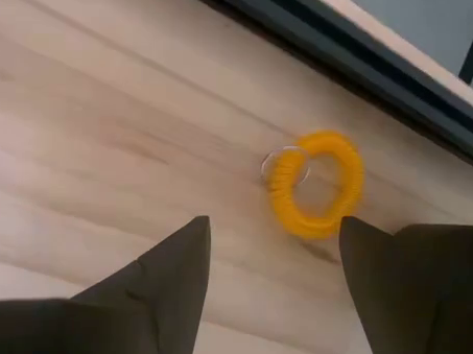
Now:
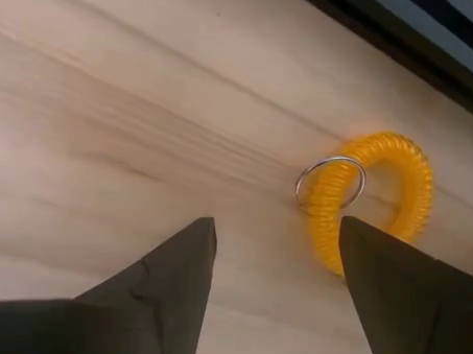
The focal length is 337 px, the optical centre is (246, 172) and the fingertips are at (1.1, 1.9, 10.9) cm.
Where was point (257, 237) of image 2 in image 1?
[234, 205]
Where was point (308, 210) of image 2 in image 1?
[269, 185]
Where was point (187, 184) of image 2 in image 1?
[186, 167]
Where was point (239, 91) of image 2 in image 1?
[216, 100]
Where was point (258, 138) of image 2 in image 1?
[234, 135]
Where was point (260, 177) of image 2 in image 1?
[236, 162]
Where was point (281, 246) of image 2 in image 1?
[251, 212]
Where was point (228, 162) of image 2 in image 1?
[214, 152]
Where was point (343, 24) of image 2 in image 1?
[291, 55]
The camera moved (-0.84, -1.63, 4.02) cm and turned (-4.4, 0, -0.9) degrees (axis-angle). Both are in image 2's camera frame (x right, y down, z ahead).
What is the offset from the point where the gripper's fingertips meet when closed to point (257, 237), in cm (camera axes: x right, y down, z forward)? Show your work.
Same point in image 1: (234, 205)
Lens distortion: small
Without the rotation = (234, 205) rotated by (4.4, 0, 0.9) degrees = (234, 179)
Disparity in y = 179 − 237 = -58 px
Pixels from centre = 179 − 172 = 7 px
Depth = (focal length × move down − pixels from centre × move ahead) ÷ disparity = (337 × (-1.63) − 7 × 4.02) ÷ (-58) = (-549.31 − 28.14) ÷ (-58) = -577.45 ÷ (-58) = 10.0 cm
Right of the camera = (x − centre x) × depth ÷ focal length = (257 − 246) × 10.0 ÷ 337 = 0.3 cm
Down from the camera = (y − centre y) × depth ÷ focal length = (237 − 172) × 10.0 ÷ 337 = 1.9 cm
From the fingertips = (right, down, depth) − fingertips = (0.3, 1.9, 10.0) − (1.1, 1.9, 10.9) = (-0.8, 0.0, -0.9) cm
Between the fingers? yes
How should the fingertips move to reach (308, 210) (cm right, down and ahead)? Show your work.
Same point in image 1: (269, 185)
Lens distortion: small
Without the rotation = (269, 185) rotated by (4.4, 0, 0.9) degrees = (269, 159)
Disparity in y = 159 − 210 = -51 px
Pixels from centre = 159 − 172 = -13 px
Depth = (focal length × move down − pixels from centre × move ahead) ÷ disparity = (337 × (-1.63) − (-13) × 4.02) ÷ (-51) = (-549.31 − (-52.26)) ÷ (-51) = -497.05 ÷ (-51) = 9.7 cm
Right of the camera = (x − centre x) × depth ÷ focal length = (308 − 246) × 9.7 ÷ 337 = 1.8 cm
Down from the camera = (y − centre y) × depth ÷ focal length = (210 − 172) × 9.7 ÷ 337 = 1.1 cm
From the fingertips = (right, down, depth) − fingertips = (1.8, 1.1, 9.7) − (1.1, 1.9, 10.9) = (0.7, -0.8, -1.2) cm
Between the fingers? maybe
